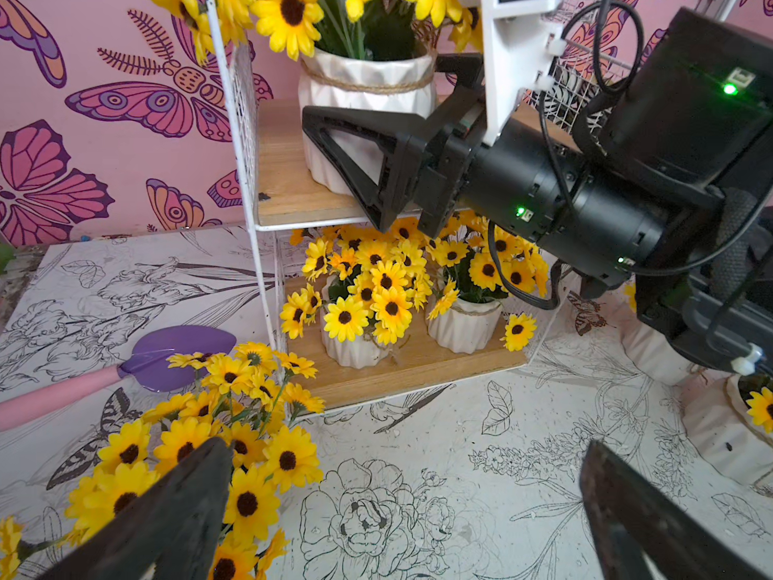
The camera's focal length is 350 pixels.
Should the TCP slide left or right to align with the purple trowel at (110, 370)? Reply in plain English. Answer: Should be left.
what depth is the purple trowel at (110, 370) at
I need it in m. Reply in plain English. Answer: Depth: 0.370 metres.
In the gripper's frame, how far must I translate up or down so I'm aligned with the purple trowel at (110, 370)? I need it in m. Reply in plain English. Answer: It's 0.178 metres down in the gripper's frame.
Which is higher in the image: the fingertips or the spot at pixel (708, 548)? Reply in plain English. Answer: In the image, the fingertips appear higher than the spot at pixel (708, 548).
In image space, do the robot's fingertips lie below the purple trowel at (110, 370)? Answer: Yes.
